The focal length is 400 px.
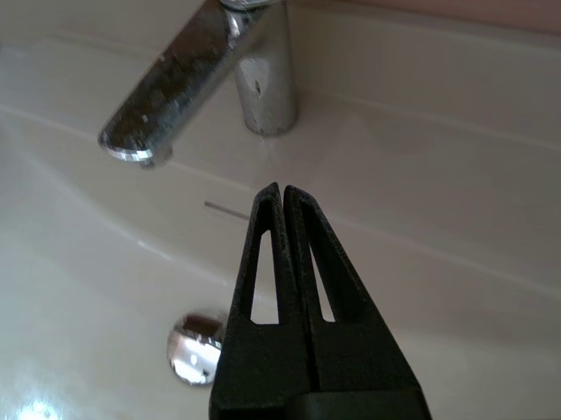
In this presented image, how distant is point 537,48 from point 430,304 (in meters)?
0.176

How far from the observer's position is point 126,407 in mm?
342

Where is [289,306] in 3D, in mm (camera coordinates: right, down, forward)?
(2, 21, 86)

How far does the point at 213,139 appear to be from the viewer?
33.9cm

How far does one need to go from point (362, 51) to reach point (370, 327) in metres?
0.259

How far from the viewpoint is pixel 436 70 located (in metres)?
0.282

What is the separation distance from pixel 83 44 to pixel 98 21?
0.154 feet

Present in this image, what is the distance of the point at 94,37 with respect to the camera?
1.326ft

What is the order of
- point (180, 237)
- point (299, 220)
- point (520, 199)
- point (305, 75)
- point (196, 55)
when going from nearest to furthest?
point (299, 220), point (196, 55), point (520, 199), point (305, 75), point (180, 237)

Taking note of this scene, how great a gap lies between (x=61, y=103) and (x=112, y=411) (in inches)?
11.75

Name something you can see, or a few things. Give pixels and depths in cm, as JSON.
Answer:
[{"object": "drain plug", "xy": [193, 346], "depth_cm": 35.6}, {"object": "faucet", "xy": [180, 84], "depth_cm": 23.4}]

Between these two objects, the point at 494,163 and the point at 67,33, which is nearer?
the point at 494,163

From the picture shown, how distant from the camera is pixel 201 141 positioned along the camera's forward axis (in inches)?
13.34

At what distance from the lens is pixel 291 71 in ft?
1.017

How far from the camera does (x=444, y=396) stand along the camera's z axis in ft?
0.961

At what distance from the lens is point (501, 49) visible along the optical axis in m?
0.254

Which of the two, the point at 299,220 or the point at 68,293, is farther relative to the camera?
the point at 68,293

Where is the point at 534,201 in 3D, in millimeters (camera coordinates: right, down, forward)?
(169, -6, 273)
